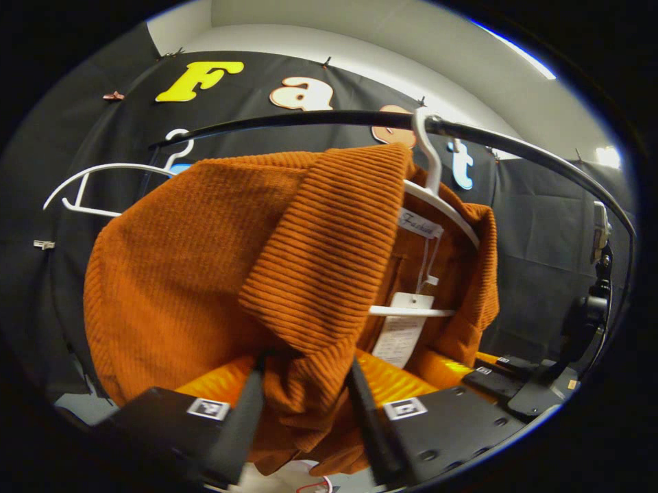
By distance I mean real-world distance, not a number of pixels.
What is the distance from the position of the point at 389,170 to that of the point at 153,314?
0.148 meters

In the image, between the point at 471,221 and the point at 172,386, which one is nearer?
the point at 172,386

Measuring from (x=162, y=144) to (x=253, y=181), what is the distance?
410mm

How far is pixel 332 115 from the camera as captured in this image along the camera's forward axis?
178 mm

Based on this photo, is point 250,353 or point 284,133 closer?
point 250,353

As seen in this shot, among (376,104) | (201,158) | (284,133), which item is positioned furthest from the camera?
(376,104)

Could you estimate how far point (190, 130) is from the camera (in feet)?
1.727

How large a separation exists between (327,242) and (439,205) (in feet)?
0.348

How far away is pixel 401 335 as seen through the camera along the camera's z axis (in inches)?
6.44

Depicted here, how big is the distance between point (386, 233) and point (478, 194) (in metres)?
1.074

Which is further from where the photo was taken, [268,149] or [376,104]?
[376,104]

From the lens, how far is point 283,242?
0.090m

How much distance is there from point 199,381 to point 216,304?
47mm

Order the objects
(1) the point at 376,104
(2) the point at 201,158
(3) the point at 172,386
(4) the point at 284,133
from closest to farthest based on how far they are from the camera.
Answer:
(3) the point at 172,386, (2) the point at 201,158, (4) the point at 284,133, (1) the point at 376,104

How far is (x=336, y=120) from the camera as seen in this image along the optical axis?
18.1 cm

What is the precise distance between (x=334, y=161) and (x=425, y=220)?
94mm

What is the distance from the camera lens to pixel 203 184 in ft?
0.294

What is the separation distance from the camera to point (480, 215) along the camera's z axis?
159mm

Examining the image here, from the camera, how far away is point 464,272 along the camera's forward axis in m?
0.173

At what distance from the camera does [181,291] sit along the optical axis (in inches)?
3.56

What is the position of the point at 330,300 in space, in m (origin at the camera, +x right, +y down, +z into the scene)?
(0.001, 0.025, 0.088)

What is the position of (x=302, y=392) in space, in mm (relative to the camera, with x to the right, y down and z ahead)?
(-11, 81, 85)

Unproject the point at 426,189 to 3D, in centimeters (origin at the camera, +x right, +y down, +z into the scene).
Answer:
(7.0, -4.6, 14.1)
